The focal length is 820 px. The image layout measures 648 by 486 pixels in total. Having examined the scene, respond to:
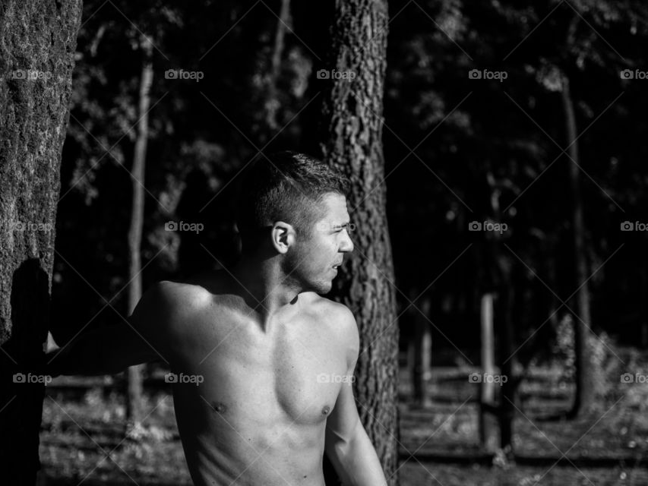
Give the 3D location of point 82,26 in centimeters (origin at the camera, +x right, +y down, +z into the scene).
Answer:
(-209, -187, 705)

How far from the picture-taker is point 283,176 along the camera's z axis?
264cm

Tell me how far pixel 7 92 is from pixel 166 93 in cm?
811

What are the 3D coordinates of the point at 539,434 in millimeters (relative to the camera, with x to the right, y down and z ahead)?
(3205, 2850, 12136)

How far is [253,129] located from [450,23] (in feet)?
12.0

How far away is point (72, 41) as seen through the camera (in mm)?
2897

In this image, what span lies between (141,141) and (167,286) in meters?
8.13

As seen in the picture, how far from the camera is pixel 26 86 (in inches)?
106

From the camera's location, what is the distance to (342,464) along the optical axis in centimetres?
292

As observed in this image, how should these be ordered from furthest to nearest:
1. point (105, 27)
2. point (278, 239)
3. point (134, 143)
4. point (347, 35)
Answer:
point (134, 143) > point (105, 27) > point (347, 35) > point (278, 239)

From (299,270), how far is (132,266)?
26.4 ft

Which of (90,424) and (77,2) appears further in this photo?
(90,424)

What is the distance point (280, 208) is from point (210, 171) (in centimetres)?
1068

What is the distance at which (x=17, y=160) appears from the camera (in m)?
2.69

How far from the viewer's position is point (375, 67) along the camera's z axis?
14.8ft

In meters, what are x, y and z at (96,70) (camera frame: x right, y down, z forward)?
(-2.80, -2.12, 10.01)

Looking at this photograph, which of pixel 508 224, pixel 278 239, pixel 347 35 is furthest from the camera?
pixel 508 224

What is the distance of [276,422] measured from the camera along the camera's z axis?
8.94 ft

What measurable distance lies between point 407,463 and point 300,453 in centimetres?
804

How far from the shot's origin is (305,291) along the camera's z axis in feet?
9.00

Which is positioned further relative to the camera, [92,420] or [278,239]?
[92,420]

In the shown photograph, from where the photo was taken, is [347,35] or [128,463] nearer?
[347,35]

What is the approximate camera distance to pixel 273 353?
2.74m
